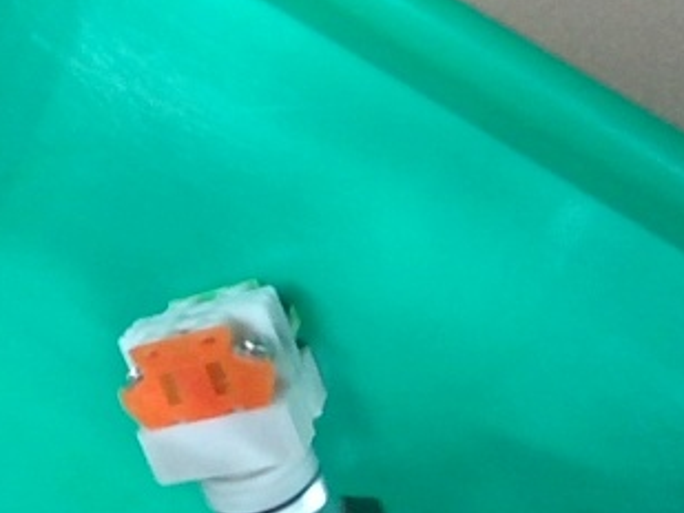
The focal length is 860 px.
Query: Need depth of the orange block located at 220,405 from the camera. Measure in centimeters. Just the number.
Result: 18.6
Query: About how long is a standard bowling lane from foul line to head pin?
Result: It is about 18.3 metres (60 feet) long.
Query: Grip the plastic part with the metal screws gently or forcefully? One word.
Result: Gently
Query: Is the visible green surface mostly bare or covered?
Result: Mostly bare
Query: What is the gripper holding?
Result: Nothing can be seen in a gripper
